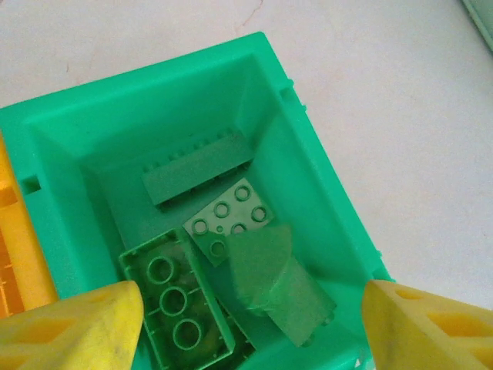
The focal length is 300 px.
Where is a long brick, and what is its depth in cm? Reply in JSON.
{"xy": [196, 166], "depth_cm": 17.2}
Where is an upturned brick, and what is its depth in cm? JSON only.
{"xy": [178, 307], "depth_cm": 14.4}
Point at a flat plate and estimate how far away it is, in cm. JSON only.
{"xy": [230, 219], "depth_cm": 17.6}
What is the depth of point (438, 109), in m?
0.240
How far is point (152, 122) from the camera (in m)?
0.156
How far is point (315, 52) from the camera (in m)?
0.234
